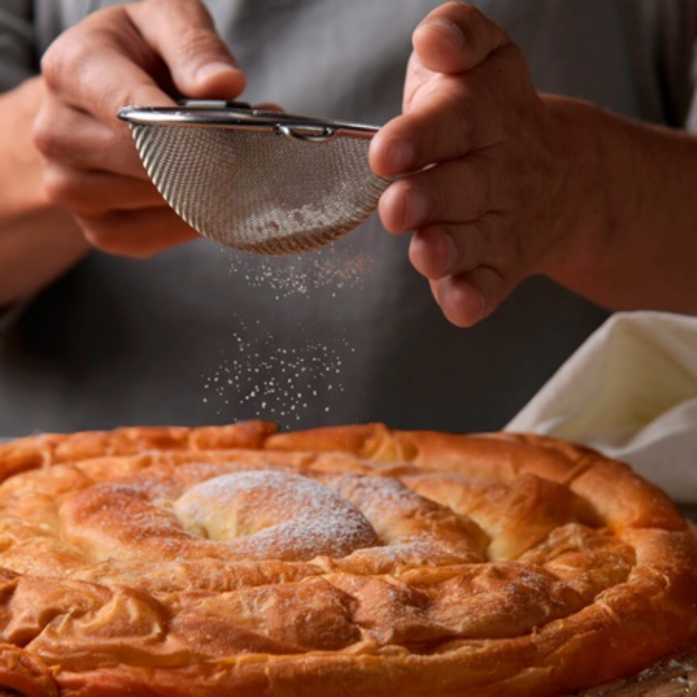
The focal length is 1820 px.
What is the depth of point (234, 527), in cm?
69.8
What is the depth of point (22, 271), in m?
1.051
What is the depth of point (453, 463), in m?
0.812
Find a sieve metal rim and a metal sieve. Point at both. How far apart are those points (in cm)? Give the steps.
Sieve metal rim: at (245, 120), depth ≈ 66.7 cm
Metal sieve: at (259, 172), depth ≈ 72.9 cm
Difference across the image ≈ 1.4 cm
Depth difference = 72.9 - 66.7 = 6.2 cm
Straight-line distance = √(difference across the image² + depth difference²) = √(1.4² + 6.2²) = 6.4 cm
